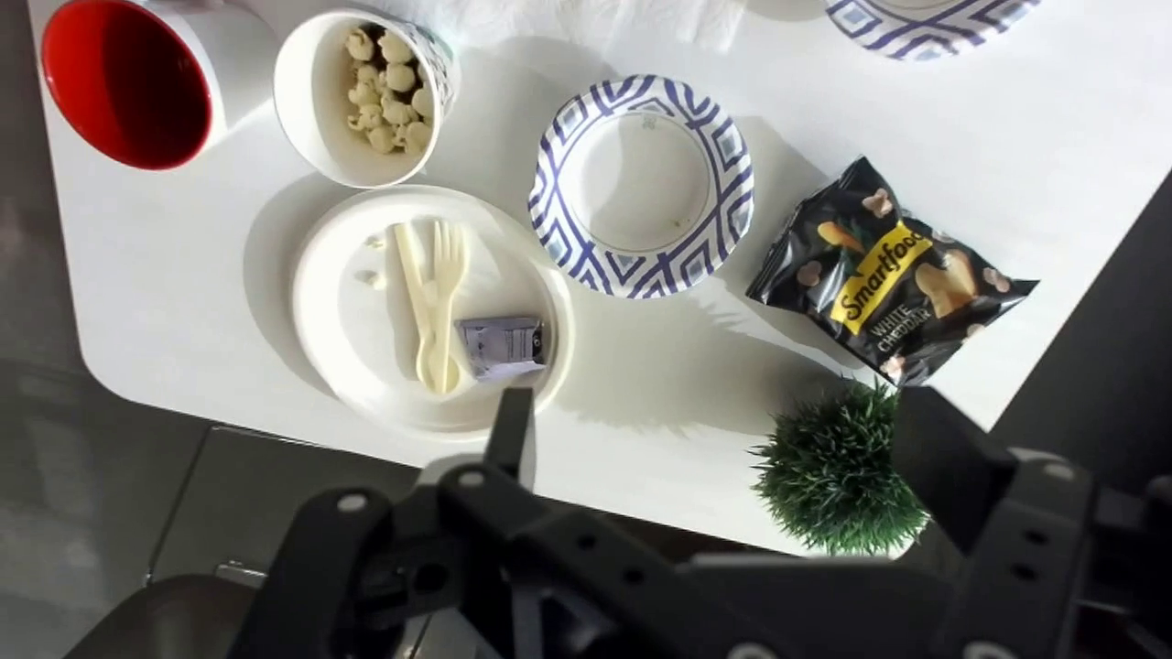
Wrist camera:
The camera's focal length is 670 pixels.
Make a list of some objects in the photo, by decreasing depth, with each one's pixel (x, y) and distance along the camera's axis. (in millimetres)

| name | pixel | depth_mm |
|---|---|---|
| white plate | [352, 318] | 545 |
| small silver packet | [496, 349] | 526 |
| cream plastic fork | [450, 261] | 507 |
| cream plastic fork | [404, 232] | 500 |
| blue patterned paper bowl | [643, 189] | 479 |
| black popcorn bag | [903, 295] | 469 |
| green artificial plant | [829, 479] | 450 |
| red and white mug | [151, 85] | 416 |
| paper cup | [313, 77] | 369 |

